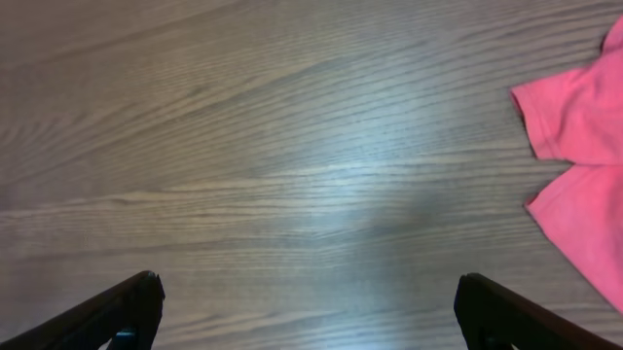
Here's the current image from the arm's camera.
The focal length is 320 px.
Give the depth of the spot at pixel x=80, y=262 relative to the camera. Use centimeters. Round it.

Roughly 44 centimetres.

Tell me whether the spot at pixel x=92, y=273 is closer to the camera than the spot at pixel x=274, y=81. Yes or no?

No.

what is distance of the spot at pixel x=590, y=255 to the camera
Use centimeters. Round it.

Roughly 30 centimetres.

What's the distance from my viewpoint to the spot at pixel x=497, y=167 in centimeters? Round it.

Roughly 32 centimetres.

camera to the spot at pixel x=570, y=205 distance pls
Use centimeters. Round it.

Roughly 30 centimetres.

